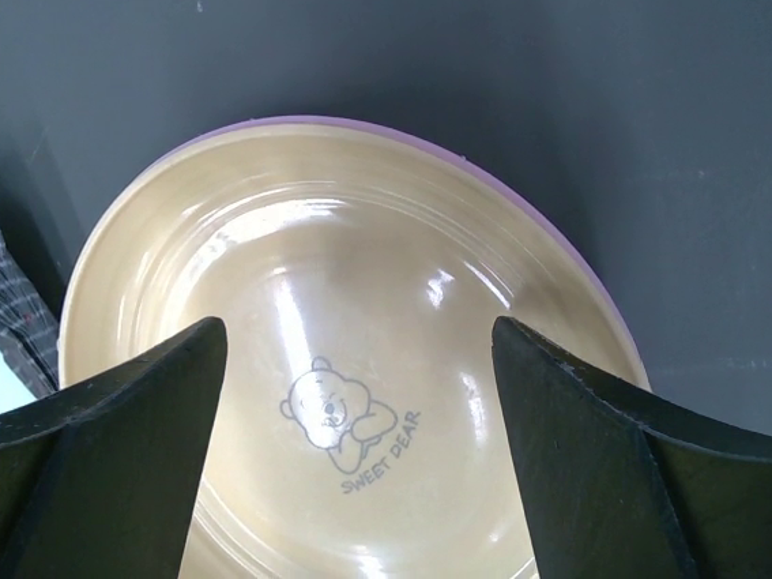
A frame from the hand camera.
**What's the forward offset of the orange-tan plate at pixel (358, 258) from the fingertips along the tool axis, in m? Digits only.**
0.025

